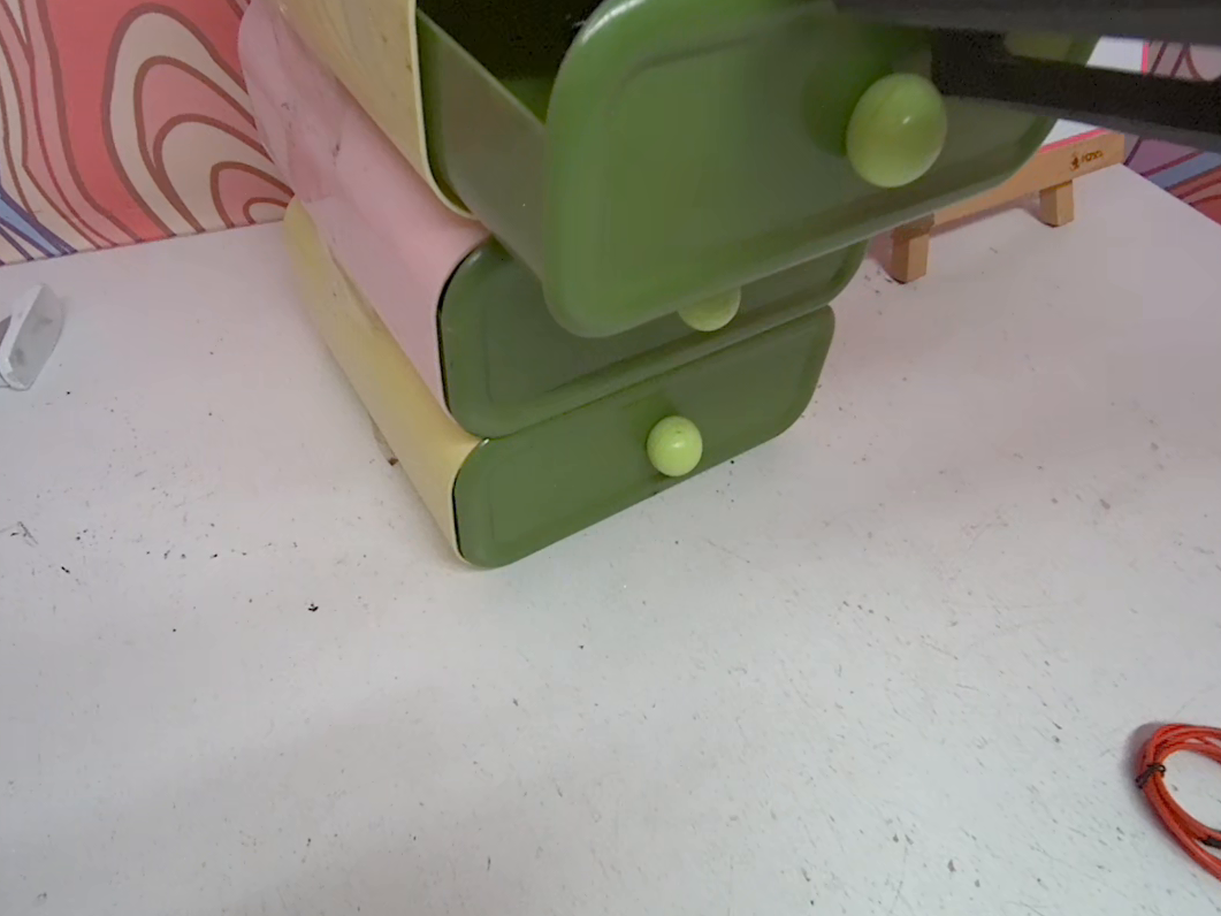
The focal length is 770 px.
Which side is the round knob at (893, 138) on compared to the green drawer at (563, 473) in the image, right or left? Return JSON.
Answer:
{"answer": "right"}
Imagine the robot picked up the round knob and placed it at the green drawer at (563, 473). Would it have moved the object closer to the camera or farther from the camera? Return JSON.
Answer:
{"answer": "farther"}
In the displayed image, does the round knob lie down or up relative to the green drawer at (563, 473)? Return JSON.
Answer:
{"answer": "up"}
So the gripper opens to 6 cm. Is the round knob too wide for it? Return JSON.
Answer:
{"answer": false}
